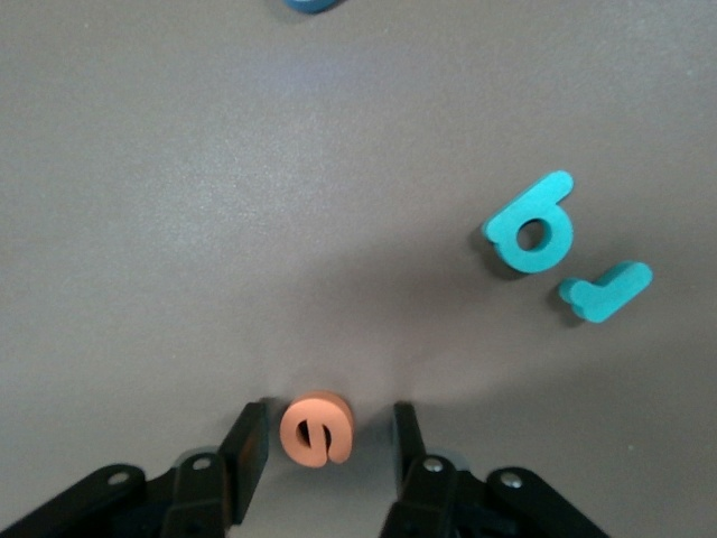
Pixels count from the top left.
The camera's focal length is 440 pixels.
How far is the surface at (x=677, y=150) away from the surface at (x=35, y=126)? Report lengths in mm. 223
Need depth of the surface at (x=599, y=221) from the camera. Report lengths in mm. 146
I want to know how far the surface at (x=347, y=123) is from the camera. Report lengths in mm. 148
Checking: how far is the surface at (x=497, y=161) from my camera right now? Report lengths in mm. 146
